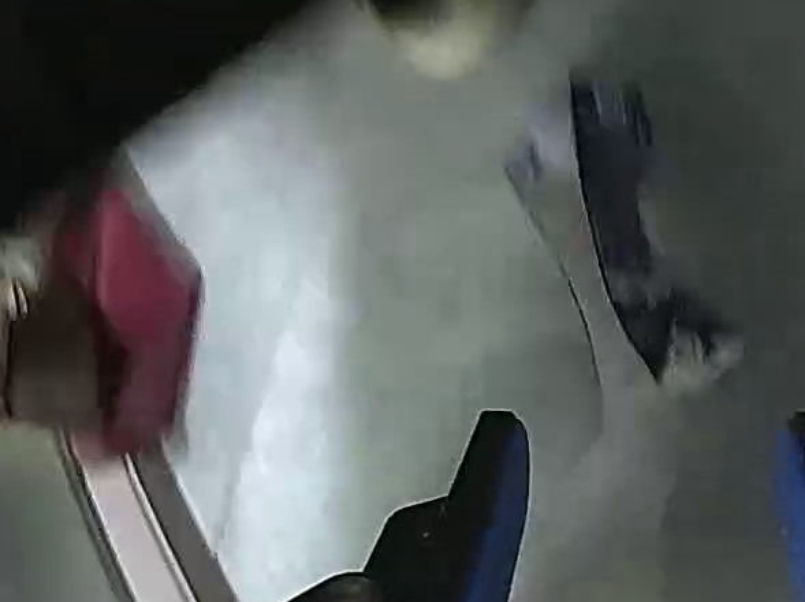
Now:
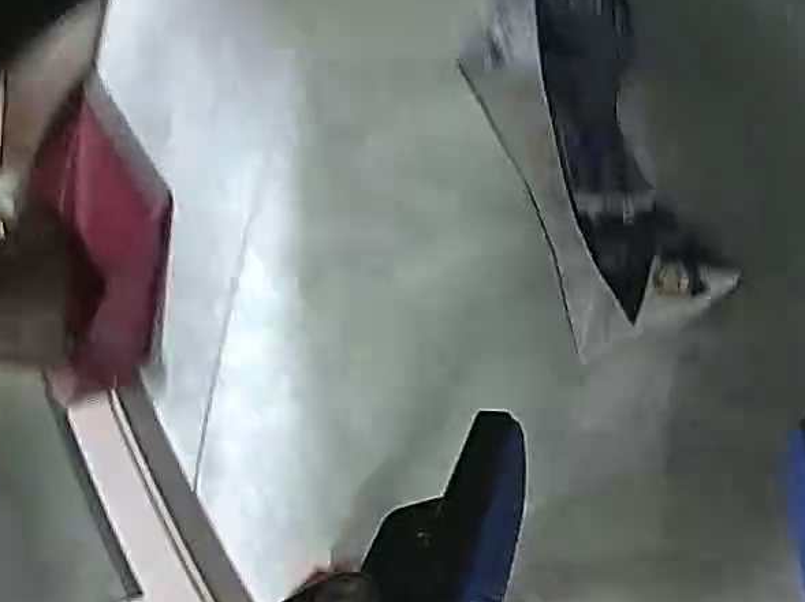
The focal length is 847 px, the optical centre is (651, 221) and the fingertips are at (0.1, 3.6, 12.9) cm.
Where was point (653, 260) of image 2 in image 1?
[672, 331]
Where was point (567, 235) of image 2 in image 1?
[602, 316]
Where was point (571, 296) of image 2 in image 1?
[603, 371]
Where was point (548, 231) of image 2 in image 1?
[584, 313]
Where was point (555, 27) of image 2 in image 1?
[588, 139]
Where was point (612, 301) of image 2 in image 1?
[642, 373]
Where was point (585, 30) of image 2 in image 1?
[612, 140]
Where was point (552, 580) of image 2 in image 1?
out of view
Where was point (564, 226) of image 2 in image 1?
[599, 308]
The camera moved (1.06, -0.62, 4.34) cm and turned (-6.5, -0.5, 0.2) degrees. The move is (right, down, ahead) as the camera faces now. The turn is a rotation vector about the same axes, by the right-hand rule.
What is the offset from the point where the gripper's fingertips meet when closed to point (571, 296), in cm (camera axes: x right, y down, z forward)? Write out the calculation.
Same point in image 1: (603, 371)
Lens distortion: small
With the camera's turn undone = (603, 371) rotated by (6.5, 0.5, -0.2) degrees = (611, 274)
Parallax in x = 611 - 571 = 40 px
Pixels from centre = 611 - 651 = -40 px
Depth = (focal length · move right - pixels from centre · move ahead) / parallax = (847 · 1.06 - (-40) · 4.34) / 40 = (897.82 - (-173.6)) / 40 = 1071.42 / 40 = 26.8 cm
Right of the camera = (x - centre x) · depth / focal length = (571 - 651) · 26.8 / 847 = -2.5 cm
Down from the camera = (y - centre y) · depth / focal length = (296 - 221) · 26.8 / 847 = 2.4 cm
Offset = (right, down, depth) - fingertips = (-2.5, 2.4, 26.8) - (0.1, 3.6, 12.9) = (-2.6, -1.2, 13.9) cm
Between the fingers? no
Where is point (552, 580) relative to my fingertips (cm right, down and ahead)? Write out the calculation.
Same point in image 1: out of view, so can't triangulate
Depth ≈ 34.0 cm
Right of the camera ≈ -4.3 cm
Down from the camera ≈ 15.5 cm
Offset = (right, down, depth) - fingertips = (-4.3, 15.5, 34.0) - (0.1, 3.6, 12.9) = (-4.4, 11.9, 21.1) cm
Between the fingers? no
